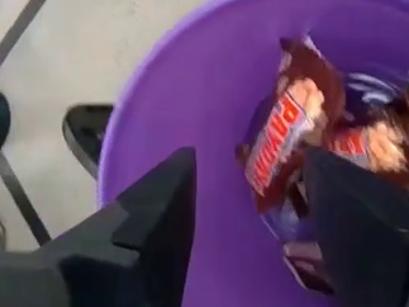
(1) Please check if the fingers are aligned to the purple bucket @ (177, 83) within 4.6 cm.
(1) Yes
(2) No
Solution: 1
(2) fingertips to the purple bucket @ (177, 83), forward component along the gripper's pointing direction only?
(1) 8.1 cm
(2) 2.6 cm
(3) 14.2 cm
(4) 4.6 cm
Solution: 4
